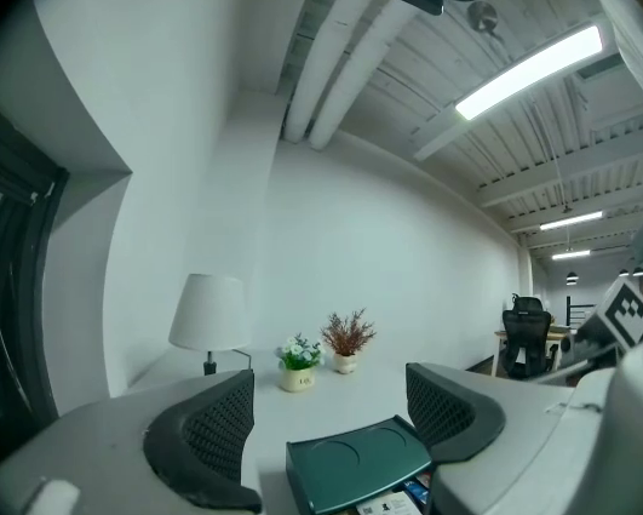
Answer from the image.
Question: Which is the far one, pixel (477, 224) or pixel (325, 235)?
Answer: pixel (477, 224)

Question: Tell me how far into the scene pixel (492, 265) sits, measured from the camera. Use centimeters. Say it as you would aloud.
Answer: two hundred thirty-two centimetres

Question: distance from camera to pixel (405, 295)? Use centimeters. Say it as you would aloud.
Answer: one hundred fifty-eight centimetres

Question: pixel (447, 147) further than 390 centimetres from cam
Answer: no

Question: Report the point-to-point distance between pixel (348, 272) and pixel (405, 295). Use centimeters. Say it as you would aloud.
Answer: sixty-four centimetres

